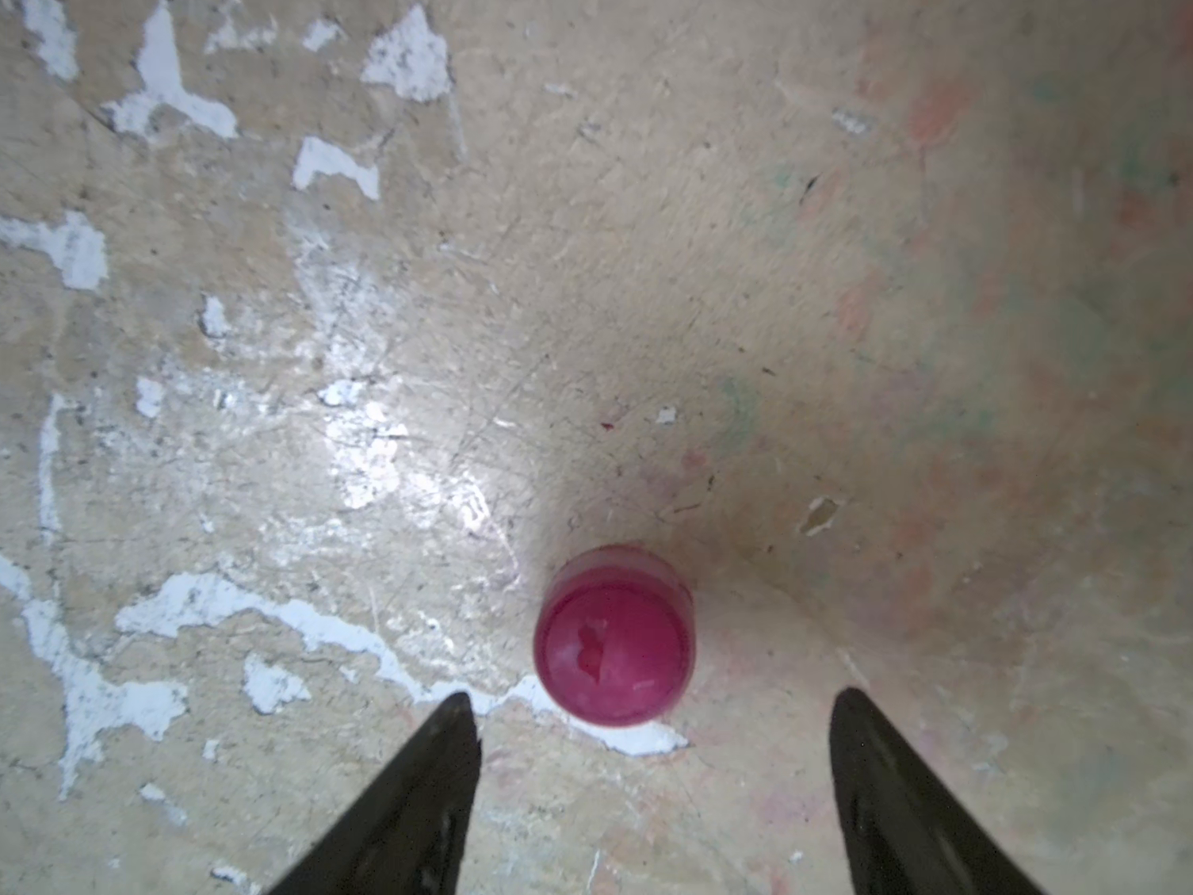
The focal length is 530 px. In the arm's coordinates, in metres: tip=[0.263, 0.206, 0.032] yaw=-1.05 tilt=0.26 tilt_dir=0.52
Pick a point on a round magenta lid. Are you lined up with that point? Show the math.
Round magenta lid: at (613, 639)
Where the gripper would land: (654, 679)
Gap right in the picture: about -0.008 m
Gap up in the picture: about 0.008 m
Picture right, in the arm's axes = (cos(yaw), sin(yaw)) = (cos(-1.05), sin(-1.05)) = (0.498, -0.867)
Picture up, in the arm's axes = (-sin(yaw), cos(yaw)) = (0.867, 0.498)
Move = gap right * picture right + gap up * picture up = -0.008 * (0.498, -0.867) + 0.008 * (0.867, 0.498) = (0.003, 0.011) m
New position = tip + move = (0.263, 0.206) + (0.003, 0.011) = (0.266, 0.217) m
Length of the move = sqrt(0.003^2 + 0.011^2) = 0.011 m
Lined up (within 0.02 m)? 0.011 < 0.02, so yes
